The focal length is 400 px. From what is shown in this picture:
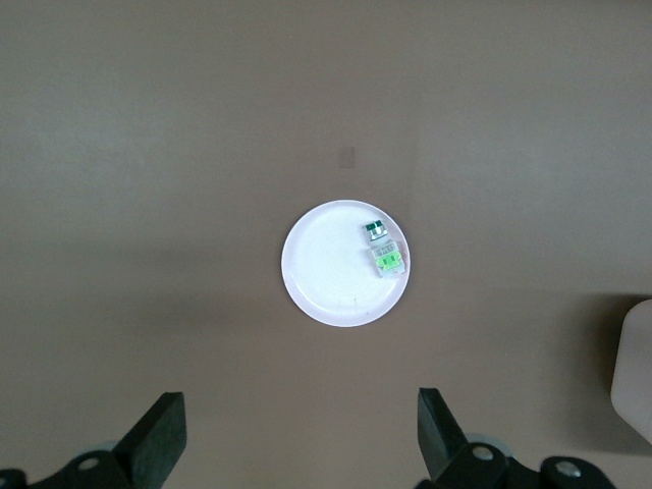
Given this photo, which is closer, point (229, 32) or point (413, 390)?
point (229, 32)

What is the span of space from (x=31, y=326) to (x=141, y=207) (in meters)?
0.25

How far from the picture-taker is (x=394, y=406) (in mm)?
610

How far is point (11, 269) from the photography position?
584 millimetres

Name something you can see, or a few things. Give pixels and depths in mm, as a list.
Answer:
- box [634, 367]: 544 mm
- component [384, 250]: 552 mm

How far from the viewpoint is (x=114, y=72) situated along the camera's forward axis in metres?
0.55

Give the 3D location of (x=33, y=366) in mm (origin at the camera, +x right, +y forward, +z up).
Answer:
(-457, 602, -181)

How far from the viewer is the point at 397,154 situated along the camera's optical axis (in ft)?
1.85

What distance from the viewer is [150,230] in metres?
0.58

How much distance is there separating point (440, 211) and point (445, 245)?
0.164ft

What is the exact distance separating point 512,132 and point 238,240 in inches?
16.67

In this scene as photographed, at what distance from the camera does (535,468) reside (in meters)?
0.62

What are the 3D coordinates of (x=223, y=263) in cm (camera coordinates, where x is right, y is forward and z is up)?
(-15.6, 58.3, -2.1)

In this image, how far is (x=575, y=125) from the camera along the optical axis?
55.8cm

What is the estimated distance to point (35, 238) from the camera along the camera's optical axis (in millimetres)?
579

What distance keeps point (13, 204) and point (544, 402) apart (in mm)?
853

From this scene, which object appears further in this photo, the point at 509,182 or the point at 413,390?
the point at 413,390
